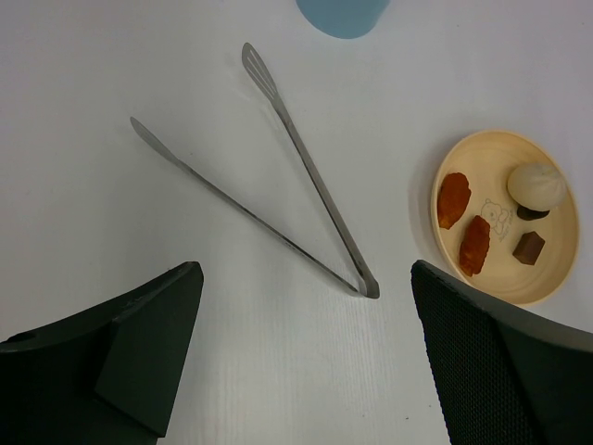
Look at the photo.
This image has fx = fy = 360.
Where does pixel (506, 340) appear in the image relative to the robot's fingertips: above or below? Below.
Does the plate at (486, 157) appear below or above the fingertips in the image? Above.
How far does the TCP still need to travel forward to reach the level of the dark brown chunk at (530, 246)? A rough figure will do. 16 cm.
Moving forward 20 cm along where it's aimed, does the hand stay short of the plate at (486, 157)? Yes.
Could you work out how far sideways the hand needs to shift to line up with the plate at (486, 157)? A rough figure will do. 22 cm to the right.
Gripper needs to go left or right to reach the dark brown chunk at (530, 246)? Right.
